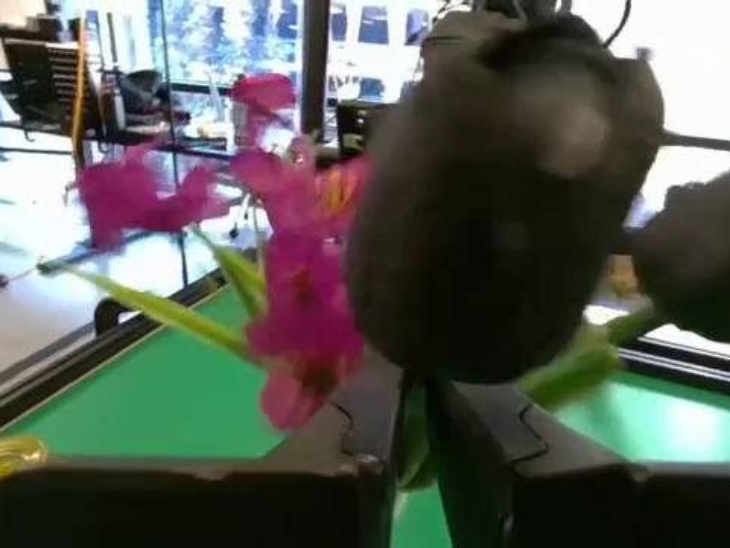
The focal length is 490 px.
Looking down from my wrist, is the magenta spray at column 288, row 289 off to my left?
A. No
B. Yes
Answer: B.
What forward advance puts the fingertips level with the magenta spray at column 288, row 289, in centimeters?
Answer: 0.6cm
